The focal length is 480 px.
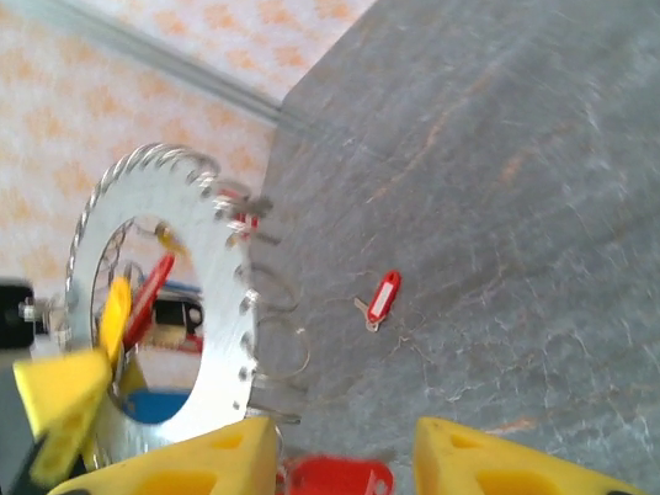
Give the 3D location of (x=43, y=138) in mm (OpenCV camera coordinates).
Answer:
(-441, -168, 753)

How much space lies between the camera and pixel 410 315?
0.378 metres

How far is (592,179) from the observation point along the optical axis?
270 millimetres

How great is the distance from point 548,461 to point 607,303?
7.97 inches

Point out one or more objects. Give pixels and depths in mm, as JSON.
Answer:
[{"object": "loose key", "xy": [371, 314], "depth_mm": 416}]

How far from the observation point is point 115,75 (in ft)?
2.703

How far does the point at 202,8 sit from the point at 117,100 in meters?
0.213

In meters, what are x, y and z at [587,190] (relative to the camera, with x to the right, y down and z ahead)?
(0.148, -0.033, 0.271)

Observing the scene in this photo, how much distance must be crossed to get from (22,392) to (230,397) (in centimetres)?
10.7

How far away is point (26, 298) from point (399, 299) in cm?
26.1

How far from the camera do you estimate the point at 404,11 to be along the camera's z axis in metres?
0.559

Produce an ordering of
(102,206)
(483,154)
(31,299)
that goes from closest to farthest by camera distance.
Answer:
(102,206)
(31,299)
(483,154)

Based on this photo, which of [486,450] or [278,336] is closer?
[486,450]

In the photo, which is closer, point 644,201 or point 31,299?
point 644,201

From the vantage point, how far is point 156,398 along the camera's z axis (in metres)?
0.218

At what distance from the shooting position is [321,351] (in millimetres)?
482

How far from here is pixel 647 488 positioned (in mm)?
198

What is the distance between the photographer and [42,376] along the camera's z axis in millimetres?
208
